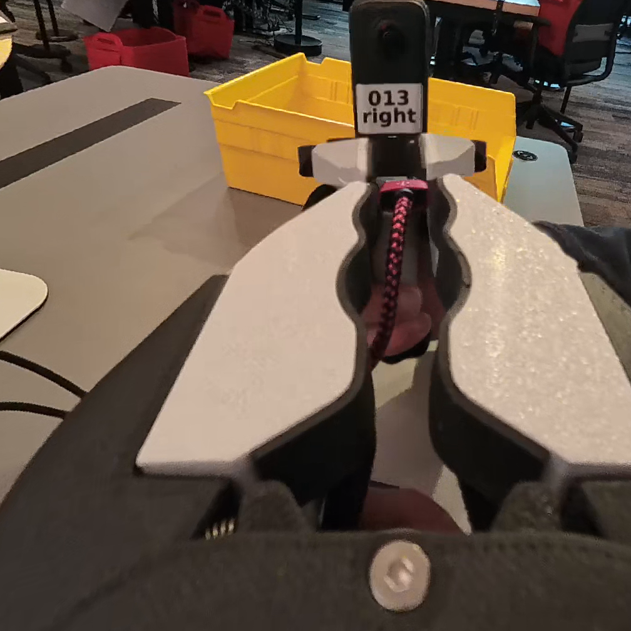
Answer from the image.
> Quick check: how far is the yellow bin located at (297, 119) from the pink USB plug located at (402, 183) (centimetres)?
34.0
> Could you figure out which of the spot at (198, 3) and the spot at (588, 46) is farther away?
spot at (198, 3)
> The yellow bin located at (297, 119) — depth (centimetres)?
44.3
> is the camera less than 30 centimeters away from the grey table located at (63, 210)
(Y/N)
N.
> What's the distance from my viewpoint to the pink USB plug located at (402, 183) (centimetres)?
13.8
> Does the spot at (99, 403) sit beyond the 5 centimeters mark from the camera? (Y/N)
Y.
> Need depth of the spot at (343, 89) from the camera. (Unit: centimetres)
60.7
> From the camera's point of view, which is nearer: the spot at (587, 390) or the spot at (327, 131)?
spot at (587, 390)
